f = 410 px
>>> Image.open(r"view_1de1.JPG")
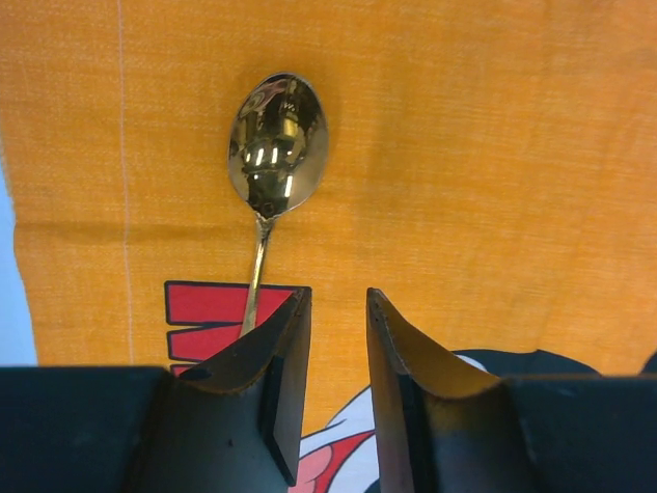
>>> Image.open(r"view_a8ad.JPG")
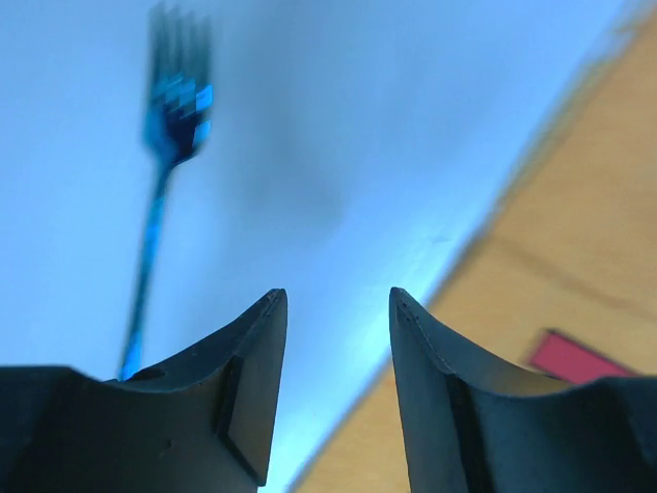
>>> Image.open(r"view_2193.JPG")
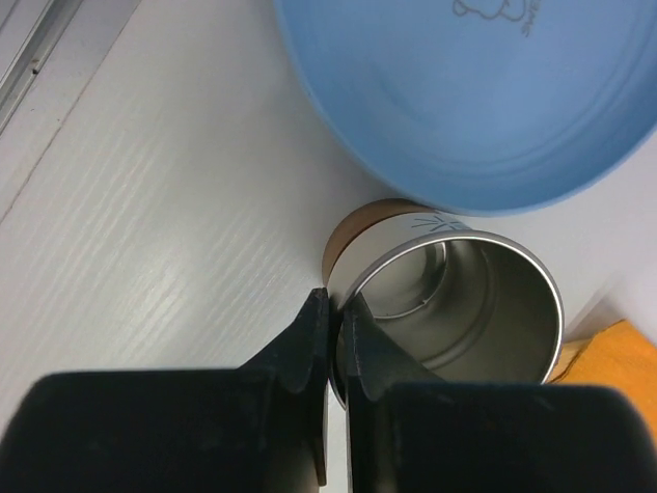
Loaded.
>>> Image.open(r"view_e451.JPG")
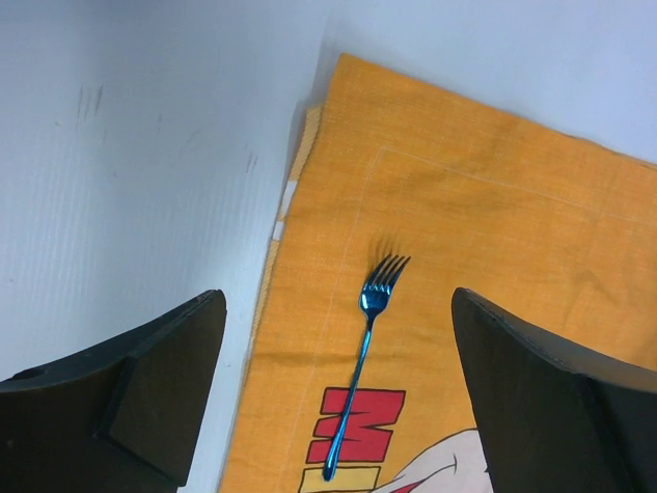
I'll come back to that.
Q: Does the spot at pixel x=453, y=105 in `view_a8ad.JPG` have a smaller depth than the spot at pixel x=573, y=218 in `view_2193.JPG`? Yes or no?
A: yes
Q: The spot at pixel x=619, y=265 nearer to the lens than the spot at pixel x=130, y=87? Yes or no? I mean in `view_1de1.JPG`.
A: no
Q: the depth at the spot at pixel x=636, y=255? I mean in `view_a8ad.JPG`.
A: 19.9 cm
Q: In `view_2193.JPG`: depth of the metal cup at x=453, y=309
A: 18.0 cm
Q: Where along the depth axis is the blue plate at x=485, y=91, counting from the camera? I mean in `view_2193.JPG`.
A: 18.7 cm
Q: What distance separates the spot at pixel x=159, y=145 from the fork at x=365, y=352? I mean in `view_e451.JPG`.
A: 20.4 cm
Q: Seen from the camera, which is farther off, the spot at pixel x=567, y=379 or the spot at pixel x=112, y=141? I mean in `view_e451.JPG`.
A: the spot at pixel x=112, y=141
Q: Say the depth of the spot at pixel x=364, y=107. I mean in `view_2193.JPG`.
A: 17.8 cm
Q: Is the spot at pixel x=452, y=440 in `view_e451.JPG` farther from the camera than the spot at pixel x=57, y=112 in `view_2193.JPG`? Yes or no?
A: yes
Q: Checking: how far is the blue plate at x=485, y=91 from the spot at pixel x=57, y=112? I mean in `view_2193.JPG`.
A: 18.4 cm
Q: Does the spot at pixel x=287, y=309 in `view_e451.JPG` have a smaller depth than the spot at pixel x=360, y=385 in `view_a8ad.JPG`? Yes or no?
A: no
